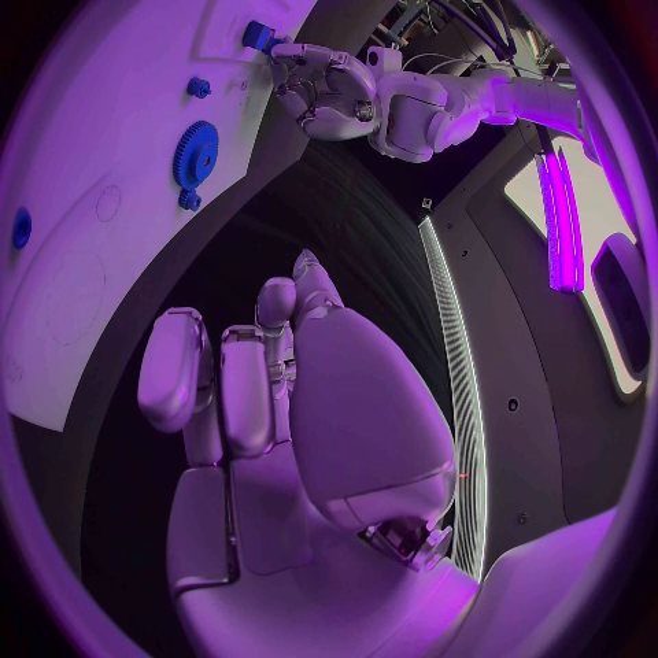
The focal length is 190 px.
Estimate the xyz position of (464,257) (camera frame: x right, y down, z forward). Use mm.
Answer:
(1587, -656, 1690)

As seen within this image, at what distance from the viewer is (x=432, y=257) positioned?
2.11 metres

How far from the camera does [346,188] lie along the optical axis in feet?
4.86

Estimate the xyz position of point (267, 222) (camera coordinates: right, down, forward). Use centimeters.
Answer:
(-25.7, -39.0, 77.2)

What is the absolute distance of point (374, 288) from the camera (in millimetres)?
1086

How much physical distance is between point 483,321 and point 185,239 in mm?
1943

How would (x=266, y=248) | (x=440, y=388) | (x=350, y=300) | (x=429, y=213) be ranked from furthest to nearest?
(x=429, y=213) > (x=440, y=388) > (x=350, y=300) > (x=266, y=248)

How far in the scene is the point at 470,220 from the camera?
67.14 inches

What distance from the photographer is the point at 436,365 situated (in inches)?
49.06

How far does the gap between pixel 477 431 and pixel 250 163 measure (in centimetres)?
169.8

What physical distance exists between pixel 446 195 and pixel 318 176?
2.32m

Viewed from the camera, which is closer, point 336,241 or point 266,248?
point 266,248

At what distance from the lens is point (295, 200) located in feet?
3.14

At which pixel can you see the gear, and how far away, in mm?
(198, 148), 121 mm

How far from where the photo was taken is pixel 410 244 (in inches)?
76.23

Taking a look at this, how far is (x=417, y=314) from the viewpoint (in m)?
1.32

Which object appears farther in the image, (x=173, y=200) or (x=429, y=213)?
(x=429, y=213)

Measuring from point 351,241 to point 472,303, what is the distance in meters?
1.31
